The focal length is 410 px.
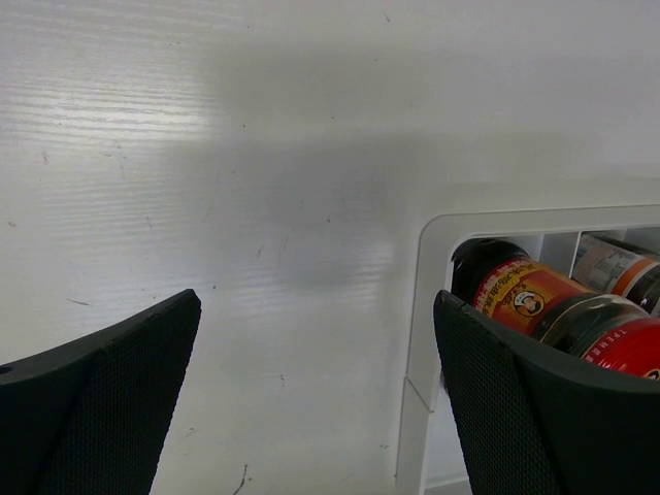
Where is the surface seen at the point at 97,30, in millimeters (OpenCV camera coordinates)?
(-119, -113, 205)

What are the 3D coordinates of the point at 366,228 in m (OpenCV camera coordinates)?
(0.025, -0.016, 0.278)

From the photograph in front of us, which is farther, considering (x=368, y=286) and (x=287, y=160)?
(x=368, y=286)

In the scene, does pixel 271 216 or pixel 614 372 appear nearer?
pixel 614 372

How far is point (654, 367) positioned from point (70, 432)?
0.714 ft

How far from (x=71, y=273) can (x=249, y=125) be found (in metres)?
0.14

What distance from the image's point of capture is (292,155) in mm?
249

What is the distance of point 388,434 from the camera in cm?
34.8

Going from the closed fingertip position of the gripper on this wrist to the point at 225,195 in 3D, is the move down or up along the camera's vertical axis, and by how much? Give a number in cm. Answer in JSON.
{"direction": "up", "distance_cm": 5.1}

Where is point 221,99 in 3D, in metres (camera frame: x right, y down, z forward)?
(-0.062, -0.086, 0.229)

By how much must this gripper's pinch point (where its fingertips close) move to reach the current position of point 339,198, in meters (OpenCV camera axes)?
(0.012, -0.051, 0.117)

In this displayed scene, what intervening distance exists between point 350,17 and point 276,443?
30.8 centimetres

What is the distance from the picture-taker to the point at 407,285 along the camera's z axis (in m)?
0.30

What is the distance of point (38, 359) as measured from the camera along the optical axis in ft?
0.28

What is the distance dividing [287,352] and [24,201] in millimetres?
187

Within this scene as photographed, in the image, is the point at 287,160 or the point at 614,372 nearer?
the point at 614,372

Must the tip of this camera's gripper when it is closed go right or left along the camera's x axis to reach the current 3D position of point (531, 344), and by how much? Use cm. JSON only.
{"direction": "right", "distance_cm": 5.3}

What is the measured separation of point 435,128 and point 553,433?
0.23 m

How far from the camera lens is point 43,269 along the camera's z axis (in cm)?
23.7

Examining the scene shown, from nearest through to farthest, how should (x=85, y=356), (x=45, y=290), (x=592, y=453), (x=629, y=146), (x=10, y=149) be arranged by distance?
(x=592, y=453)
(x=85, y=356)
(x=10, y=149)
(x=45, y=290)
(x=629, y=146)

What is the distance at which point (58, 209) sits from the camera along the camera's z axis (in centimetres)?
22.8

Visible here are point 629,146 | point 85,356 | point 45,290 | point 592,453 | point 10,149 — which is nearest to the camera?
point 592,453

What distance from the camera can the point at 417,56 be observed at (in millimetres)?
247

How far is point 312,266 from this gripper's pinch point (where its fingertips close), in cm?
12.8

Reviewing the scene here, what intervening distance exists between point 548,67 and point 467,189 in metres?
0.10

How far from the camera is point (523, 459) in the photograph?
0.08 m

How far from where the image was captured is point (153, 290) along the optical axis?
0.842 feet
